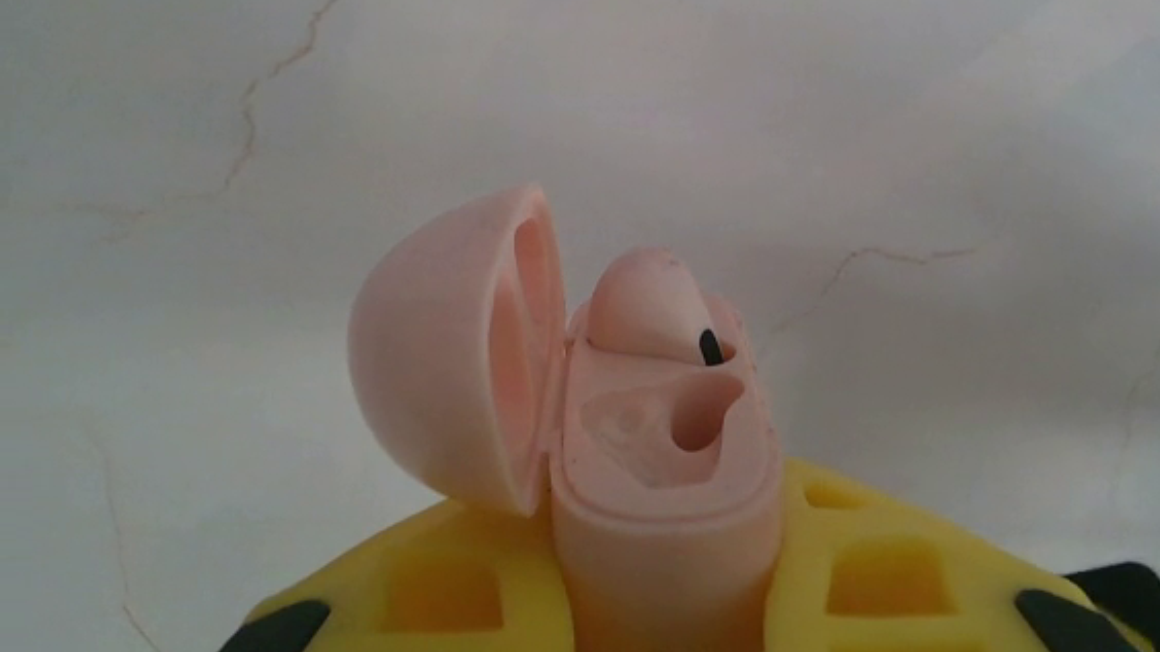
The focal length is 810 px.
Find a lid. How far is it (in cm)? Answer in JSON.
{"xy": [459, 317], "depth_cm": 6.5}
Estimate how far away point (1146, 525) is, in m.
0.341
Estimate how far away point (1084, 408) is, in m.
0.350
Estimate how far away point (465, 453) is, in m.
0.065
